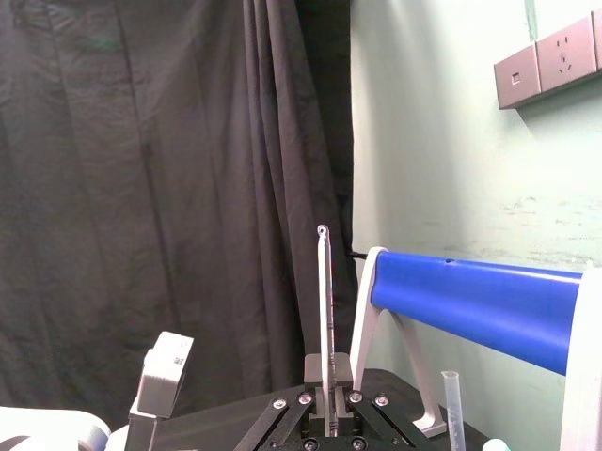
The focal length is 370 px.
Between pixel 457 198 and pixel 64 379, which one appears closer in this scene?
pixel 457 198

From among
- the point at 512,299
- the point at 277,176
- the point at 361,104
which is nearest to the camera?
the point at 512,299

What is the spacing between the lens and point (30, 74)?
41.82 inches

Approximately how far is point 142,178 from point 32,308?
19.63 inches

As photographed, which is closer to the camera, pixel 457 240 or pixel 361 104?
pixel 457 240

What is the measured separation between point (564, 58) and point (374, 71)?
2.095 ft

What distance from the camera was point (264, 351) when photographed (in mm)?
1114

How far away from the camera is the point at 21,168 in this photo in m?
1.063

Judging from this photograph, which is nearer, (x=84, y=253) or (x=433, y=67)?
(x=433, y=67)

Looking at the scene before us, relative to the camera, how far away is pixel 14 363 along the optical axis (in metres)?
1.073

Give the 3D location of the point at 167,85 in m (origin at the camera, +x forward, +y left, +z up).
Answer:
(1.102, 0.409, 0.439)

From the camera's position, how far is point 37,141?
1.066 metres

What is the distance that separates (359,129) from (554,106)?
2.284ft

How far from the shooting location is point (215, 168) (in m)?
1.128

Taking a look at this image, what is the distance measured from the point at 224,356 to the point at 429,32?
3.475ft

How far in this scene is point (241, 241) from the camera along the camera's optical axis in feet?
3.673

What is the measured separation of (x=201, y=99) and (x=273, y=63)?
310 millimetres

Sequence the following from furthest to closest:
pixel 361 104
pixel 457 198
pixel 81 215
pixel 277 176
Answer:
pixel 361 104 > pixel 81 215 > pixel 277 176 > pixel 457 198

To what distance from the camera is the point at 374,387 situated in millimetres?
674

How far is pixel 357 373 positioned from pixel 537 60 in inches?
22.70

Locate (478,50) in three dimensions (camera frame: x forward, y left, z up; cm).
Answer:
(76.0, -36.0, 37.6)

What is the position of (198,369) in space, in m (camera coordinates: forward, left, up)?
(1.135, 0.325, -0.426)

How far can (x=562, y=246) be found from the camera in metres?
0.646
